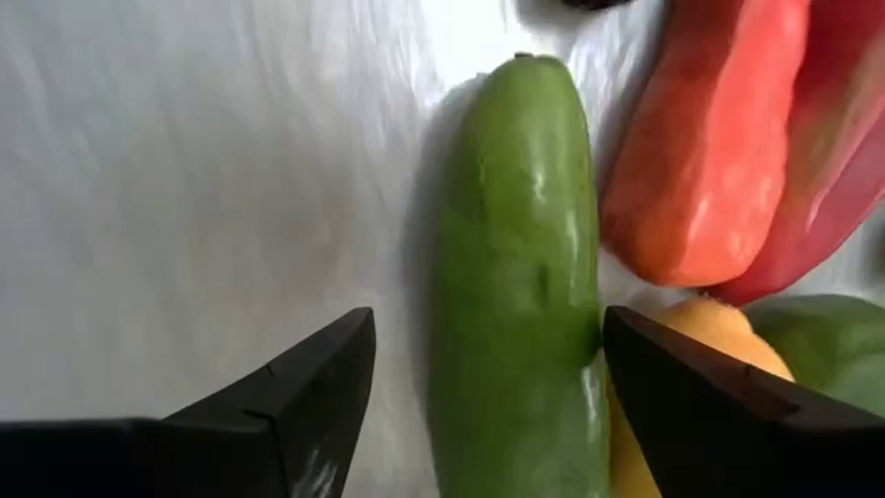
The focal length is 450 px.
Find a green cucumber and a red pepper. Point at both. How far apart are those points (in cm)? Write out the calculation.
Green cucumber: pixel (519, 263), depth ≈ 10.2 cm
Red pepper: pixel (705, 139), depth ≈ 10.8 cm
Gap in the image plane ≈ 5.6 cm
Depth gap = 10.8 − 10.2 = 0.6 cm
Total distance = √(gap in the image plane² + depth gap²) = √(5.6² + 0.6²) = 5.6 cm
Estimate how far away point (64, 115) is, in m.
0.103
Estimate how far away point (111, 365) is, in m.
0.119
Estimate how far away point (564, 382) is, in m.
0.107
